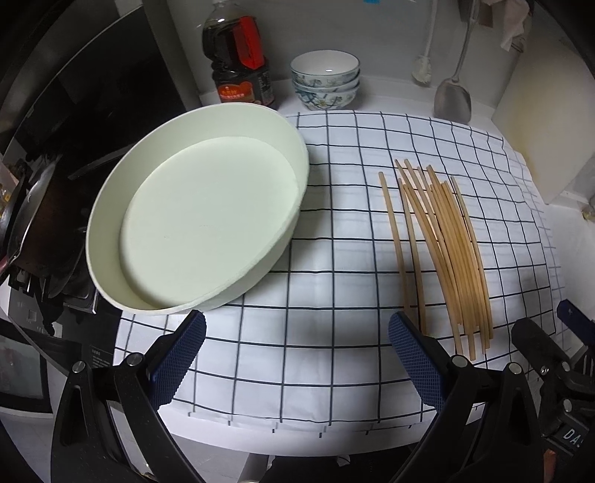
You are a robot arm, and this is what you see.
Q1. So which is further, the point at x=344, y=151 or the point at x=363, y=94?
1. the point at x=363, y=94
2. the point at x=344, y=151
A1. 1

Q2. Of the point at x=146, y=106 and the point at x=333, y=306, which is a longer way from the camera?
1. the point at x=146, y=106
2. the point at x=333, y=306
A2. 1

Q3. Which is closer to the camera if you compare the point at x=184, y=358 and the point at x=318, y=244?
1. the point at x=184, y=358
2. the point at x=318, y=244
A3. 1

